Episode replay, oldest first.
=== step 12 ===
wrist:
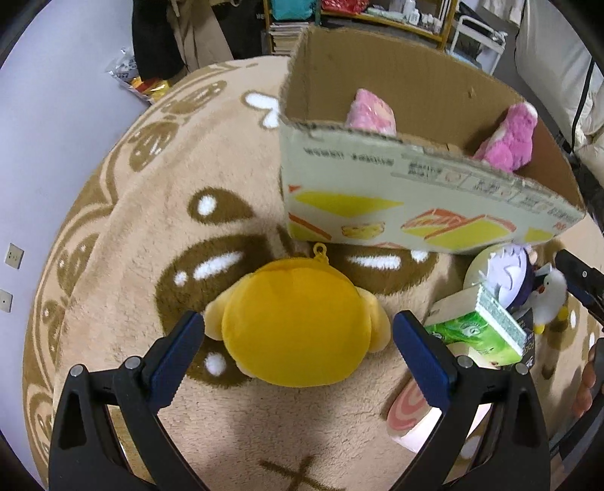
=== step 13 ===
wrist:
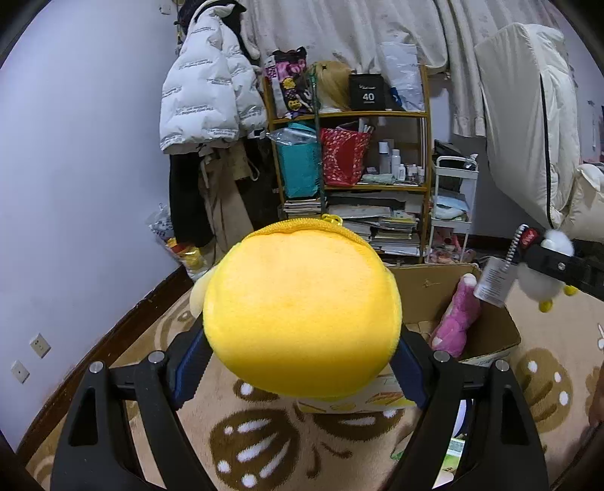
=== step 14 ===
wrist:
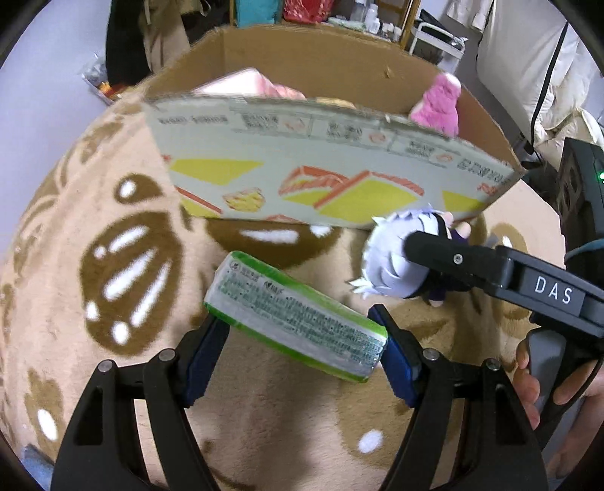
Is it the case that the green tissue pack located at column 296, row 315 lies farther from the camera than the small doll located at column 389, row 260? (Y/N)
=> N
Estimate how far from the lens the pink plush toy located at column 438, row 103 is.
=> The pink plush toy located at column 438, row 103 is at a depth of 5.8 inches.
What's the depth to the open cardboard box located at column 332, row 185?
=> The depth of the open cardboard box located at column 332, row 185 is 5.3 inches.
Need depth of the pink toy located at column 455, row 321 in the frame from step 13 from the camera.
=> The estimated depth of the pink toy located at column 455, row 321 in the frame from step 13 from the camera is 9.0 inches.
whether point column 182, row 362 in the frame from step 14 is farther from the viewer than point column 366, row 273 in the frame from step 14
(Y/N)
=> N
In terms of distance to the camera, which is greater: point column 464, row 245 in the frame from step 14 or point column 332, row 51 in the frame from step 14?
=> Comparing point column 464, row 245 in the frame from step 14 with point column 332, row 51 in the frame from step 14, the object at greater depth is point column 332, row 51 in the frame from step 14.
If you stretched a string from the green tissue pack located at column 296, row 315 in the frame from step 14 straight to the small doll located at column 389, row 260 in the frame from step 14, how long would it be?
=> The distance separating the green tissue pack located at column 296, row 315 in the frame from step 14 and the small doll located at column 389, row 260 in the frame from step 14 is roughly 3.1 inches.
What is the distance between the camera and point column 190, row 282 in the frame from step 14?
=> Point column 190, row 282 in the frame from step 14 sits 6.2 inches from the camera.
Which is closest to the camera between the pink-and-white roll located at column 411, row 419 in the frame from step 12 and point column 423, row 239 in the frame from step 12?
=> Of the pink-and-white roll located at column 411, row 419 in the frame from step 12 and point column 423, row 239 in the frame from step 12, the camera is closer to the pink-and-white roll located at column 411, row 419 in the frame from step 12.
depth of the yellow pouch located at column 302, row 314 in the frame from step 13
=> The yellow pouch located at column 302, row 314 in the frame from step 13 appears at a camera distance of 3.1 inches.
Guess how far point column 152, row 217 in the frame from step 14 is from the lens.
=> The camera sees point column 152, row 217 in the frame from step 14 at a depth of 6.6 inches.
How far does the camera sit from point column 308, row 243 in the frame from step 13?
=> Point column 308, row 243 in the frame from step 13 is at a depth of 3.6 inches.
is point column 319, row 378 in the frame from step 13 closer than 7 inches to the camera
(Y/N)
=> Y
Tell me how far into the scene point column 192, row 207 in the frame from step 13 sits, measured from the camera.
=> The camera sees point column 192, row 207 in the frame from step 13 at a depth of 37.6 inches.
